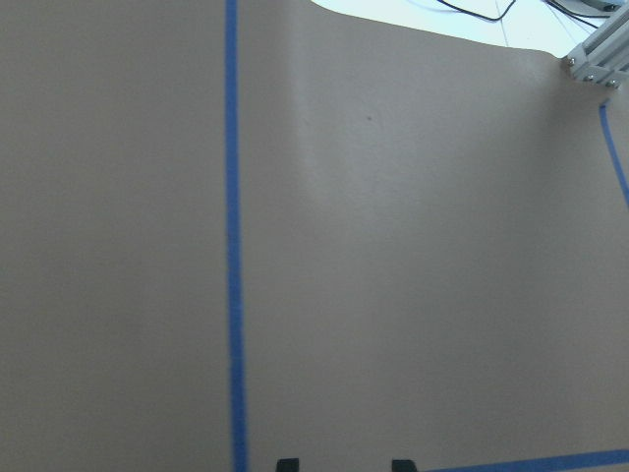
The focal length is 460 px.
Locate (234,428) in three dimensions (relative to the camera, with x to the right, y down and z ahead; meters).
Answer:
(-0.054, 0.127, 0.305)

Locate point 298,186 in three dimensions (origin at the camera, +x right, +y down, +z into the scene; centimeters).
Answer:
(-1.4, -4.4, 38.5)

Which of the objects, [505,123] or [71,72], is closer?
[71,72]

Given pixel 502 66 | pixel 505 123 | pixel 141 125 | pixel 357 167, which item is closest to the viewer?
pixel 141 125

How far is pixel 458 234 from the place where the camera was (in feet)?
1.319

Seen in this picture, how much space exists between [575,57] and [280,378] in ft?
1.612

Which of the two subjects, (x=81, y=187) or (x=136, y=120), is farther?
(x=136, y=120)

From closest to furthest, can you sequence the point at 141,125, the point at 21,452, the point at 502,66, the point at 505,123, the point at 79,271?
the point at 21,452 → the point at 79,271 → the point at 141,125 → the point at 505,123 → the point at 502,66

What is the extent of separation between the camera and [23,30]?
1.253 ft

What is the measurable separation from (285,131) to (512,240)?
0.741 ft

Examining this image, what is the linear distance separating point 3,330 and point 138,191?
130mm

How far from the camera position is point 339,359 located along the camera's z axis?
1.108 feet

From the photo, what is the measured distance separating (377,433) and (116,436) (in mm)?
174

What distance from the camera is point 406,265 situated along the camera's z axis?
38.0cm

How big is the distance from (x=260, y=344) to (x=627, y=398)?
304mm

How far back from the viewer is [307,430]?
315mm

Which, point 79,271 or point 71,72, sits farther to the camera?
point 71,72

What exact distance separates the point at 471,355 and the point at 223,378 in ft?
0.629

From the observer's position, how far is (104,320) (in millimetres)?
313

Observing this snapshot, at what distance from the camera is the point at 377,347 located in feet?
1.140

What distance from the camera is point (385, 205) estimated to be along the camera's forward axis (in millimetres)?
397

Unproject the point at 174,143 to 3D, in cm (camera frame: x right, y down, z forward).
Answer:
(-11.5, -7.8, 37.4)

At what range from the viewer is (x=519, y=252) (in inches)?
16.08
